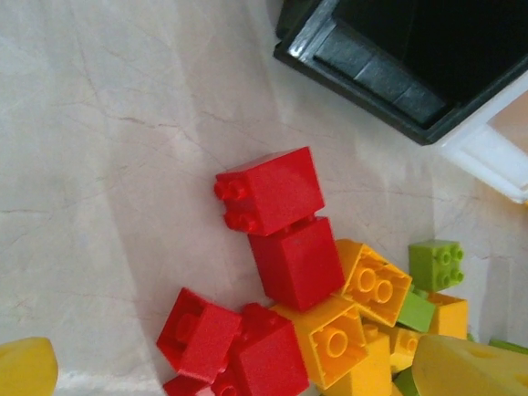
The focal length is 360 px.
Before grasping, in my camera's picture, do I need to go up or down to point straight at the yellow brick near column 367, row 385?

down

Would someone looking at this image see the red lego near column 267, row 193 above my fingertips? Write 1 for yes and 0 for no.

1

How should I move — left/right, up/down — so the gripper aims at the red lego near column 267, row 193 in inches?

right: 0.6 / up: 0.5

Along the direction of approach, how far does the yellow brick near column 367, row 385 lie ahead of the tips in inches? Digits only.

2.8

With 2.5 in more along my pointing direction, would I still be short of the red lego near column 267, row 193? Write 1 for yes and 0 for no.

1

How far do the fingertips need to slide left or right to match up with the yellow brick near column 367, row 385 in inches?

right: 3.0

